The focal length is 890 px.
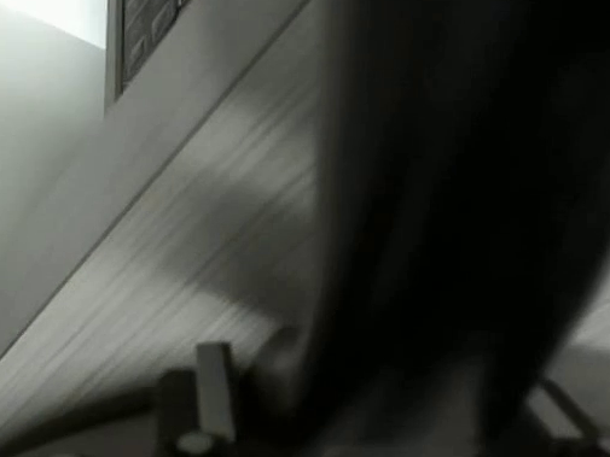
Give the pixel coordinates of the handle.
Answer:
(470, 169)

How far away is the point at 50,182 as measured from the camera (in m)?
0.564

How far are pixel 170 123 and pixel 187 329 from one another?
6.2cm

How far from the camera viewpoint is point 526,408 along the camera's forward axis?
0.145 meters

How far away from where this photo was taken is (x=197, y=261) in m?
0.188

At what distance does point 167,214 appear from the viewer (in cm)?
17.6

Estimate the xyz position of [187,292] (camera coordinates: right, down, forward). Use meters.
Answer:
(-0.026, 0.014, 0.197)

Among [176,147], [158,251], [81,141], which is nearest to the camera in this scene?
[176,147]

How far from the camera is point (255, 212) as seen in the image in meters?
0.177

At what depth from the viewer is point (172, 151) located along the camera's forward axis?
0.539ft

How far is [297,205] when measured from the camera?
176mm

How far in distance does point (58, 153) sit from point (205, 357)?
0.458 meters

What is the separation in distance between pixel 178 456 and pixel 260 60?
6.6cm

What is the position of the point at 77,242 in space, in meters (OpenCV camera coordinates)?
(-0.049, 0.003, 0.188)

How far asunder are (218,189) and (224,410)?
0.165 feet

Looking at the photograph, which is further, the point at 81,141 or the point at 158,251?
the point at 81,141

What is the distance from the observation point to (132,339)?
0.209 meters

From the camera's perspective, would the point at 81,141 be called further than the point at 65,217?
Yes
